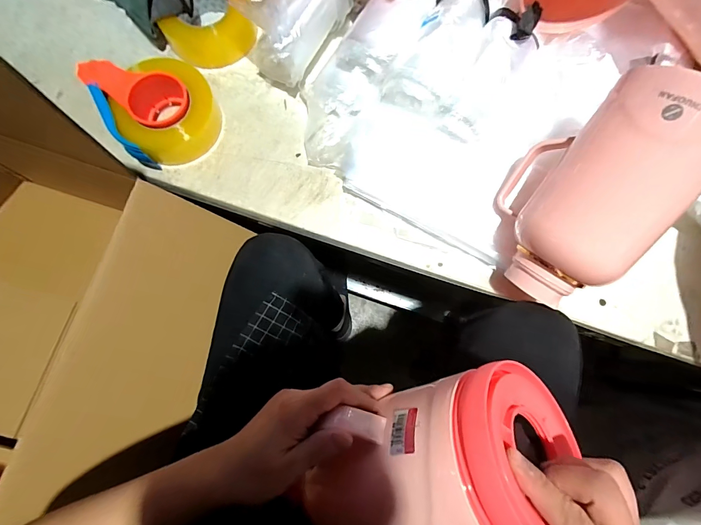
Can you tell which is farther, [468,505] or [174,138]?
[174,138]

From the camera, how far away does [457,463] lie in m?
0.235

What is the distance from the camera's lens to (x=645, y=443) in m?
0.619

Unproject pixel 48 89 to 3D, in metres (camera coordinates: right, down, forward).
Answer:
(-0.420, -0.240, 0.487)

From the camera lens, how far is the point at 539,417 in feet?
0.932

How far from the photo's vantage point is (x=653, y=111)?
321mm

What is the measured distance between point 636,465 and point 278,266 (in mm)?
657

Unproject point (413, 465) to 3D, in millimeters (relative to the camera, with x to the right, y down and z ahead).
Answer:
(46, 150, 259)

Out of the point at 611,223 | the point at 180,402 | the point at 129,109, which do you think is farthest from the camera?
the point at 180,402

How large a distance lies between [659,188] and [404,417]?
32.9 centimetres

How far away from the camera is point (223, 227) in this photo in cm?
55.3

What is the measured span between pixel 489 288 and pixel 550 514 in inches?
11.30

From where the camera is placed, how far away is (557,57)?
0.480 m

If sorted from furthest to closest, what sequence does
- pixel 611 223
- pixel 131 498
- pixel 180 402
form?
pixel 180 402 > pixel 611 223 > pixel 131 498

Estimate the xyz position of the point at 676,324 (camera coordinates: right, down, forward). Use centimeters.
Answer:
(43.3, 8.2, 46.5)

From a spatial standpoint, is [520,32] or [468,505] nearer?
[468,505]

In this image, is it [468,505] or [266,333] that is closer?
[468,505]

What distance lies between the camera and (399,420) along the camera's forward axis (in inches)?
11.37

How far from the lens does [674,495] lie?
19.21 inches

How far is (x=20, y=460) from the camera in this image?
1.234ft

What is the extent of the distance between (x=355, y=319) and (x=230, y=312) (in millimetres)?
584

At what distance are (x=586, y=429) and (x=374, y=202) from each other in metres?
0.659

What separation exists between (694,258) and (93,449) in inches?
32.47
